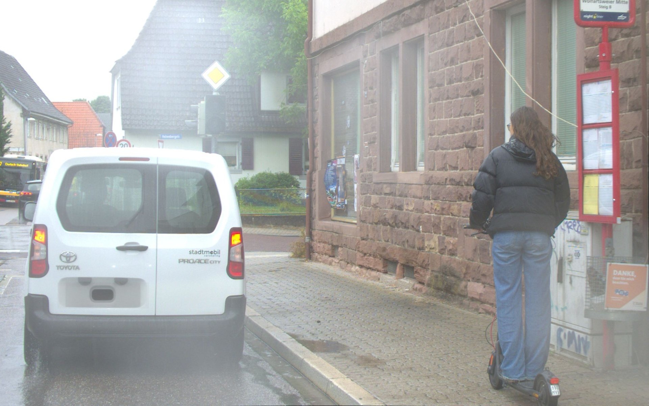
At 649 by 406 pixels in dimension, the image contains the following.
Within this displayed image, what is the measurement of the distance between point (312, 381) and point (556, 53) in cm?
378

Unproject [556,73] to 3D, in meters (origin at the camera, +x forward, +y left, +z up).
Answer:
(10.51, -2.12, 1.13)

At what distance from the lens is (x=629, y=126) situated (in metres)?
7.91

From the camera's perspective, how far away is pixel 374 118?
16452mm

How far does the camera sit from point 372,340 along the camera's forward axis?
416 inches

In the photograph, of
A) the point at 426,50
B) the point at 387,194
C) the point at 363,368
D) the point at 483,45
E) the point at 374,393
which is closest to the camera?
the point at 374,393

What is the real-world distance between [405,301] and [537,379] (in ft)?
20.8

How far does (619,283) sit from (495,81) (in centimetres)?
415

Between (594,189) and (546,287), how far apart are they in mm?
1492

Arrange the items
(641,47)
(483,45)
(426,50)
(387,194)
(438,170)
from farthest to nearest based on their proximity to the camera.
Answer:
(387,194), (426,50), (438,170), (483,45), (641,47)

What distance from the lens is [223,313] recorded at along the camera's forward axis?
9026 millimetres

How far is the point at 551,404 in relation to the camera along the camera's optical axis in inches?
275

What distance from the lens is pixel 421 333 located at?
1088 centimetres

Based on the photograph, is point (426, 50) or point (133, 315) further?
point (426, 50)

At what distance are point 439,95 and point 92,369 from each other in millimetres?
5963

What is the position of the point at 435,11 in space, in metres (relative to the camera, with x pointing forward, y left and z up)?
(13.64, -1.34, 2.19)

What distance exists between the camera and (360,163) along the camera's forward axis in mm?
18167

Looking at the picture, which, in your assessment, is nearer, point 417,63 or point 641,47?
point 641,47

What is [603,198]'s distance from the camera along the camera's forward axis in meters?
8.24

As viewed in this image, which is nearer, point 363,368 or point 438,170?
point 363,368

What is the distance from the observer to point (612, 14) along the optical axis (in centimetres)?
815

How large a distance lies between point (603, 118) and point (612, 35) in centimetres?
65

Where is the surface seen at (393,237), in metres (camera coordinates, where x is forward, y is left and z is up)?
(15.35, -0.95, -0.51)
